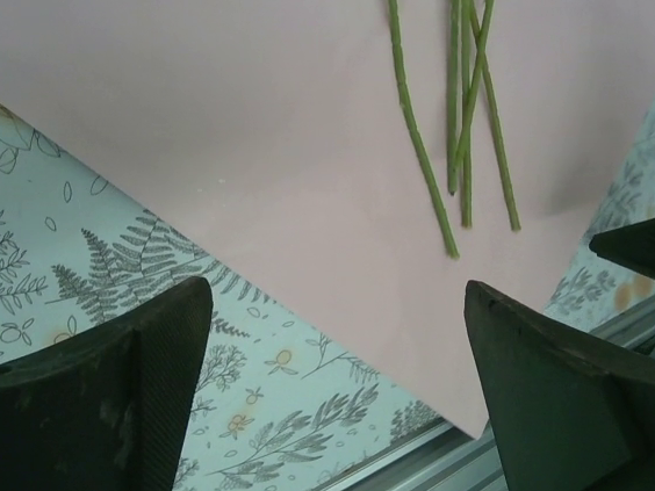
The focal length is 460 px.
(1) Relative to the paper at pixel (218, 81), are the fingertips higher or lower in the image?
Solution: Lower.
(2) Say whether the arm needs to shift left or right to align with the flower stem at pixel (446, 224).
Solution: Right.
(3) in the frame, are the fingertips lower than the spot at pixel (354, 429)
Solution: No.
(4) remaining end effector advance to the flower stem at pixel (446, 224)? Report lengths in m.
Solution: 0.120 m.
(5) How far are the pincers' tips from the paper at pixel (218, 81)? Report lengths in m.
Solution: 0.133 m.
